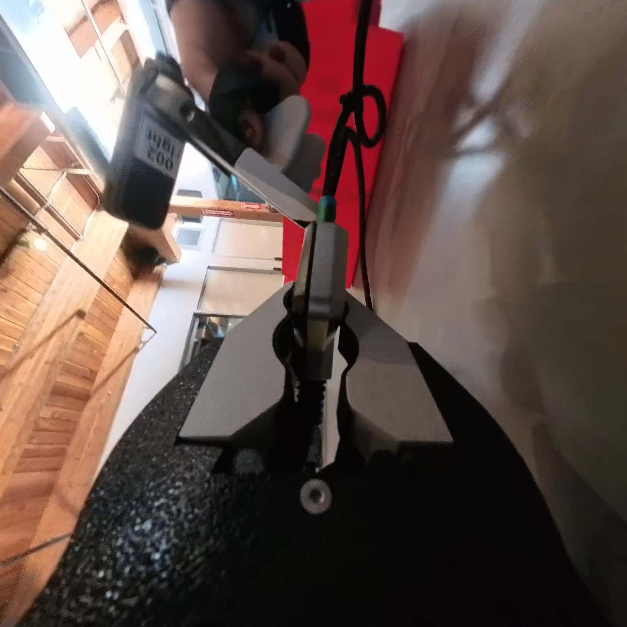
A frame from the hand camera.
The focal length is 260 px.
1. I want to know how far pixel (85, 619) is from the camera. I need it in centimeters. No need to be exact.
It's 4 centimeters away.
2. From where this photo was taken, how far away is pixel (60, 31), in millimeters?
Its depth is about 1903 millimeters.
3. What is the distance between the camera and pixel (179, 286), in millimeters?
Pixel (179, 286) sits about 4561 millimeters away.
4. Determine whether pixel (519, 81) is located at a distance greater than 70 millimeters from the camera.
Yes
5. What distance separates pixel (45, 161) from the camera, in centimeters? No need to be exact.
The camera is 273 centimeters from pixel (45, 161).
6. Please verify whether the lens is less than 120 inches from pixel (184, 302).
No
